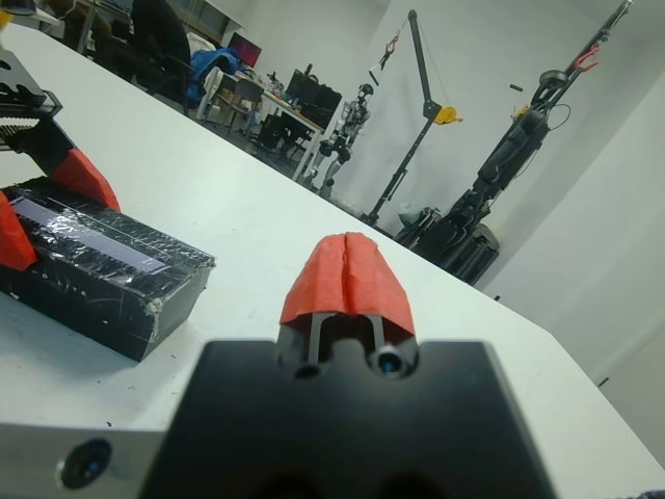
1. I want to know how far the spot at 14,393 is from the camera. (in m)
Roughly 0.120 metres from the viewpoint.
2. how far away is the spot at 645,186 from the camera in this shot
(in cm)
About 209.1 centimetres.
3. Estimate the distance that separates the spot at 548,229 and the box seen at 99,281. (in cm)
298.3 centimetres
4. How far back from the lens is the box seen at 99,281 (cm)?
Estimated at 14.2 centimetres.
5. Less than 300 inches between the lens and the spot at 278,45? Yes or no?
yes
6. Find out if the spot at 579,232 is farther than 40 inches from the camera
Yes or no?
yes
